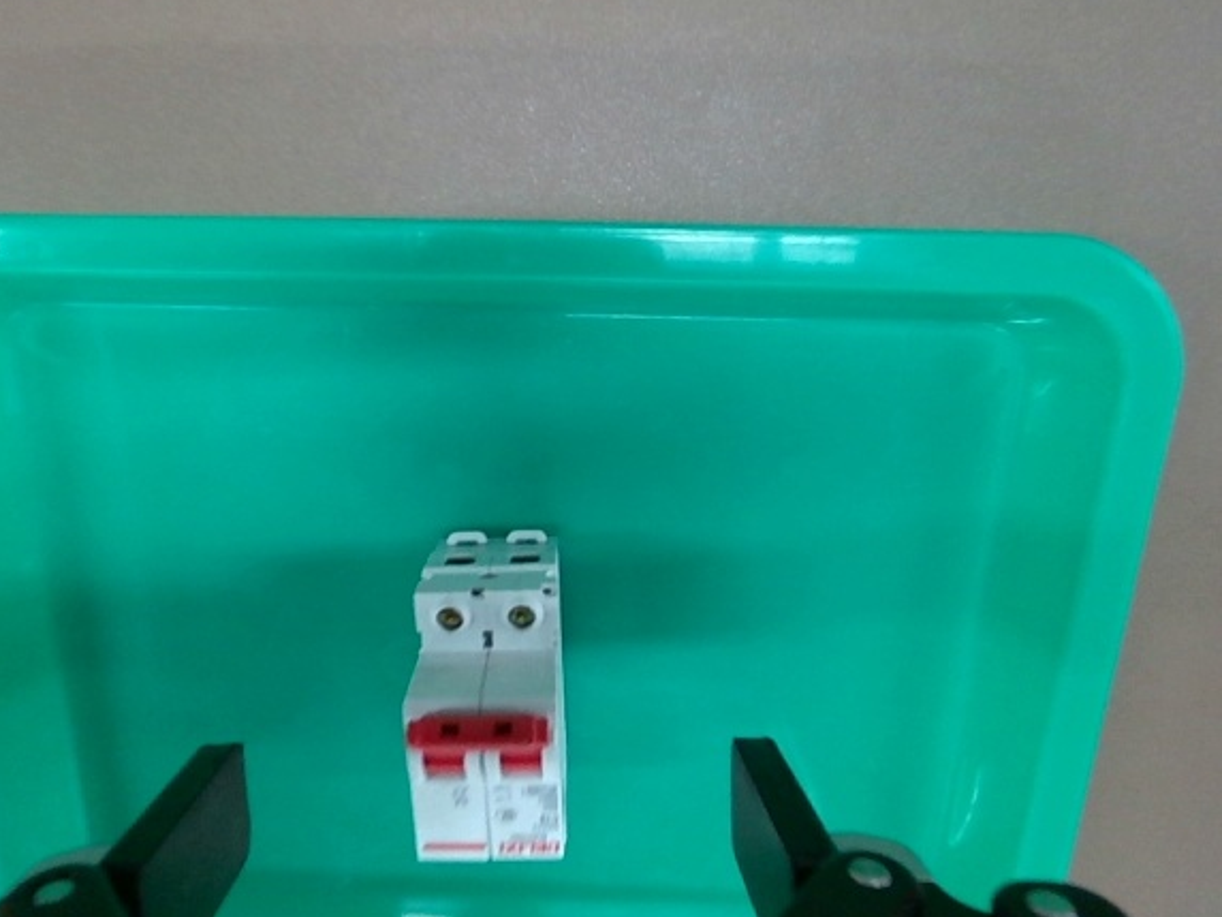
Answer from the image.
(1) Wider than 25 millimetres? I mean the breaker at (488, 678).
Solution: yes
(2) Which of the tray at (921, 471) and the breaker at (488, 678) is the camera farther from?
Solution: tray
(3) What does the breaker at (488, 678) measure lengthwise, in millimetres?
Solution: 85
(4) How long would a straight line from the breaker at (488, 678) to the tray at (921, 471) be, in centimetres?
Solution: 13.5
